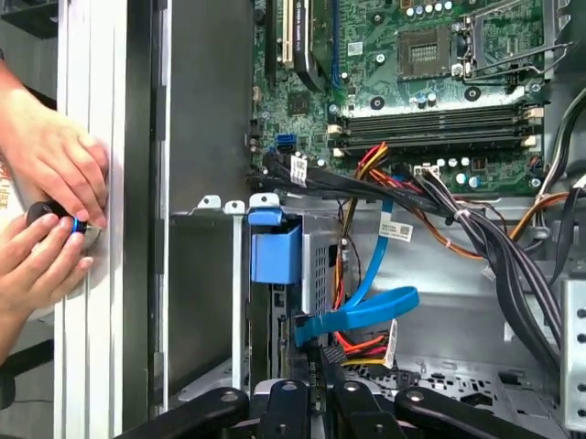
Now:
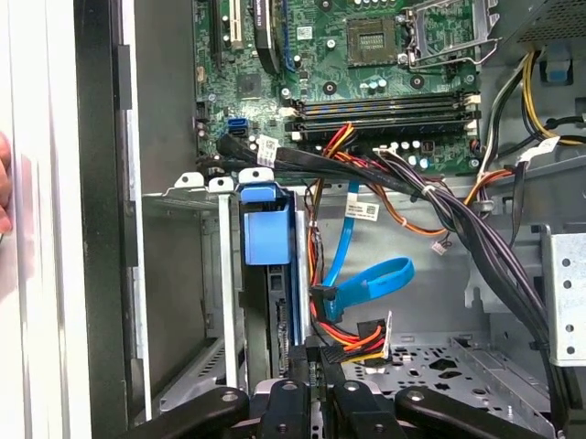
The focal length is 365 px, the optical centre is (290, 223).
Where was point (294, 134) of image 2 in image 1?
[335, 151]
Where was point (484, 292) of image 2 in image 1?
hidden
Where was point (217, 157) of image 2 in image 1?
[265, 171]
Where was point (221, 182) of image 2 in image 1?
[234, 205]
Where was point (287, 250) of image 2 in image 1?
[288, 271]
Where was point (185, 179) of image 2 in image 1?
[206, 201]
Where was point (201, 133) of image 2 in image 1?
[253, 149]
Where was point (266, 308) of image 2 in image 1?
[269, 322]
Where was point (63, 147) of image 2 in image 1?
hidden
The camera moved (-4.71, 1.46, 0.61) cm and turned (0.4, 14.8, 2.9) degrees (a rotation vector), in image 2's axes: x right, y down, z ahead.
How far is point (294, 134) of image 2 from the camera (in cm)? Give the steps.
Match in image 1: (335, 151)
Lens distortion: small
With the camera's turn undone = (335, 151) rotated by (-0.4, -14.8, -2.9) degrees = (237, 154)
Parallax in x = 237 − 294 = -57 px
Pixels from centre = 237 − 290 = -53 px
Depth = (focal length × move right − pixels from centre × move ahead) / parallax = (365 × (-4.71) − (-53) × 0.61) / (-57) = (-1719.15 − (-32.33)) / (-57) = -1686.82 / (-57) = 29.6 cm
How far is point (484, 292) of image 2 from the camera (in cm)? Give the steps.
Match in image 1: hidden, so can't triangulate
Depth by eye ≈ 26.3 cm
